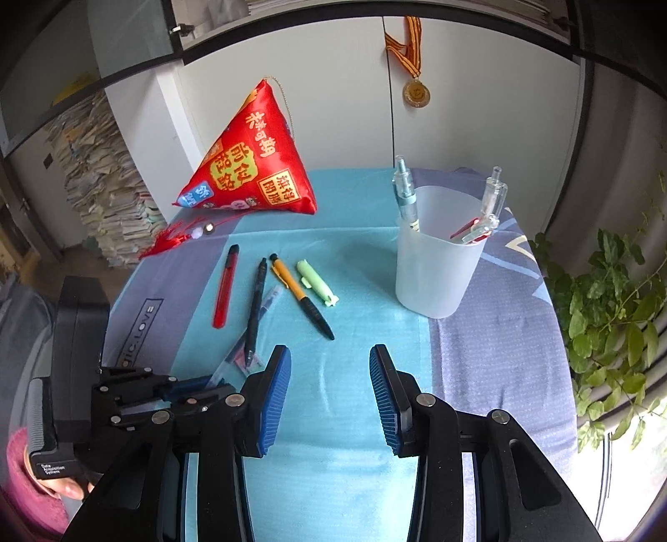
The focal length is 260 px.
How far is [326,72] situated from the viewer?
42.2 cm

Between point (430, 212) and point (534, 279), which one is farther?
point (534, 279)

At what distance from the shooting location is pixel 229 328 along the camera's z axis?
0.244 m

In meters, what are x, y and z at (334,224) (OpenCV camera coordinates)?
(0.004, -0.077, 0.321)

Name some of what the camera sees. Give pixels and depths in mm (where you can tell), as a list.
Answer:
- frosted cup [434,267]: 174 mm
- tassel [179,238]: 350 mm
- cloth-covered table [492,355]: 186 mm
- red triangular pouch [250,167]: 291 mm
- leafy plant [613,313]
- pink sleeve [38,488]

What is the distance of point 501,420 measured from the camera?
0.201 ft

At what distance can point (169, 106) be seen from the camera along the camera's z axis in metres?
0.441

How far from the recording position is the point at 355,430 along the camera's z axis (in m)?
0.168

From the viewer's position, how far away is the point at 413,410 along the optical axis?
7.5 centimetres

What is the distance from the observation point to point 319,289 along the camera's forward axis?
247 mm

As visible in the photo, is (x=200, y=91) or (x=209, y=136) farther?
(x=209, y=136)

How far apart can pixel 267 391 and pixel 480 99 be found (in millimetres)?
663

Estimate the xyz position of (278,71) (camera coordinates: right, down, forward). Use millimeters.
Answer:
(-119, -483, 424)

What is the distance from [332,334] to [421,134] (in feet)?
1.764

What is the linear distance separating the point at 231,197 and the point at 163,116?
462 mm

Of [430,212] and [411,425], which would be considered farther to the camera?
[430,212]

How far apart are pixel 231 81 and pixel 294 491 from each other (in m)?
0.741

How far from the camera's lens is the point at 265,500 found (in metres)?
0.137
